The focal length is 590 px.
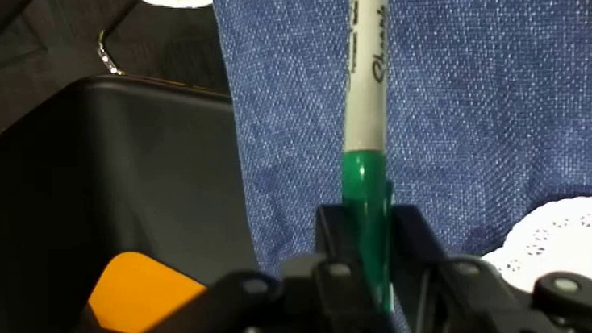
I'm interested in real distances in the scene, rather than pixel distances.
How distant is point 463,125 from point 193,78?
106.5 cm

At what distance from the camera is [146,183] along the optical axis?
1005 millimetres

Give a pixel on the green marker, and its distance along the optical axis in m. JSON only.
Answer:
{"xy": [366, 82], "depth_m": 0.170}

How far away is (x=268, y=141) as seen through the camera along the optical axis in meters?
0.509

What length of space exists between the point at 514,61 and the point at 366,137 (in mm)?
272

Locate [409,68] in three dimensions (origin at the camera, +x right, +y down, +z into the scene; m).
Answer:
(0.080, -0.070, 0.430)

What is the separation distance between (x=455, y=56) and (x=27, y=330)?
0.801 m

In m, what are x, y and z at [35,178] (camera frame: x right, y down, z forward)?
(-0.396, 0.018, 0.875)

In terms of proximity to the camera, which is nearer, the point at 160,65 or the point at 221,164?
the point at 221,164

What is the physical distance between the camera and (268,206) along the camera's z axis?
549mm

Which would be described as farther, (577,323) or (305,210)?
(305,210)

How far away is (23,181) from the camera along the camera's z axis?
0.853m

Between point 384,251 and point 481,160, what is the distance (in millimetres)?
311

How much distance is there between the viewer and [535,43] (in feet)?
1.286

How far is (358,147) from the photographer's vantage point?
0.555 feet

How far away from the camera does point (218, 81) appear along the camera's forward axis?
1403mm

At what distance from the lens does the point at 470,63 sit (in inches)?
16.28

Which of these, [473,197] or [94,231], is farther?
[94,231]
